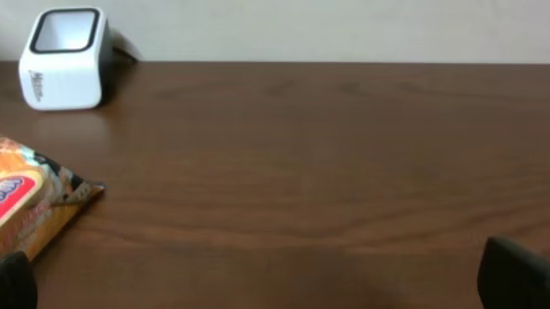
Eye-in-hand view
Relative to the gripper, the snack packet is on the left.
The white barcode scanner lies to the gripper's left.
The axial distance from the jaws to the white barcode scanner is 38.0 cm.
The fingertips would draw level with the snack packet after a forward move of 17.0 cm.
